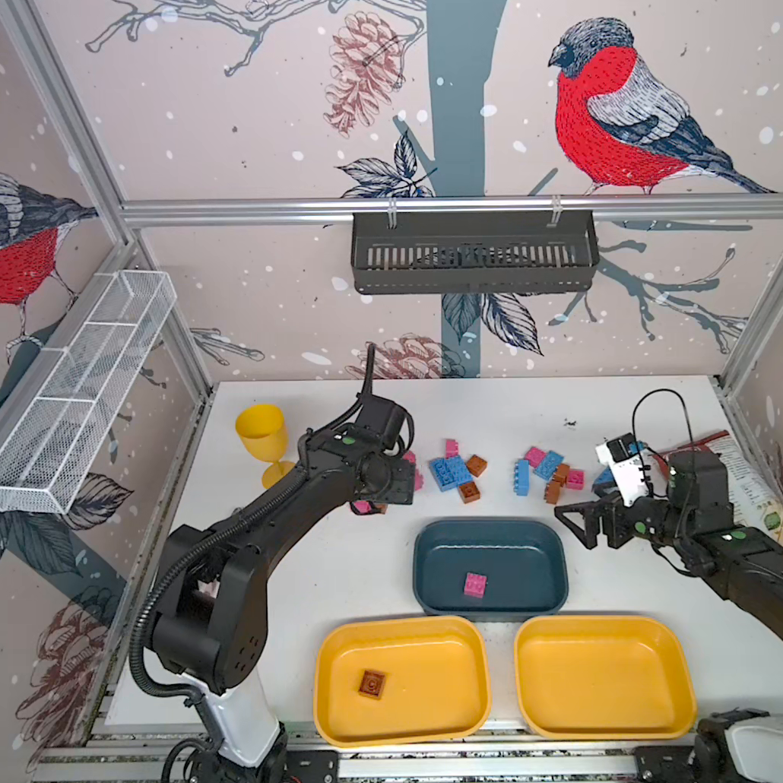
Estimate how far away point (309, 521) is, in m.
0.60
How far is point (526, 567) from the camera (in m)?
0.95
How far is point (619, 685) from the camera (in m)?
0.82
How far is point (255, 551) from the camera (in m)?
0.50
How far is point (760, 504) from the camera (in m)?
0.99
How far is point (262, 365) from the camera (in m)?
1.25
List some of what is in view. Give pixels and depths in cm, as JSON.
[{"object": "large blue lego brick", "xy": [450, 472], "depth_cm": 107.2}, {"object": "brown lego brick upside down", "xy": [371, 683], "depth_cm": 81.2}, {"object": "blue upright lego brick", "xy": [522, 476], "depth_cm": 106.2}, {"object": "blue lego brick right group", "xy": [551, 460], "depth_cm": 110.6}]
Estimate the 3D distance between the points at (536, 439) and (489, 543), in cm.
27.5
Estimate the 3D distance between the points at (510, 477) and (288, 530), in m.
0.61
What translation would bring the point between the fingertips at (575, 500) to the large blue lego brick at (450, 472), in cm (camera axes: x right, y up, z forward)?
-18.7, 2.6, 22.8
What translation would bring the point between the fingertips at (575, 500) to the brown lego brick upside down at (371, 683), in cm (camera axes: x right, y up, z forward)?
-30.8, -26.5, -3.2
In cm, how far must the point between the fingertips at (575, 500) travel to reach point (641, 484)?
12.0
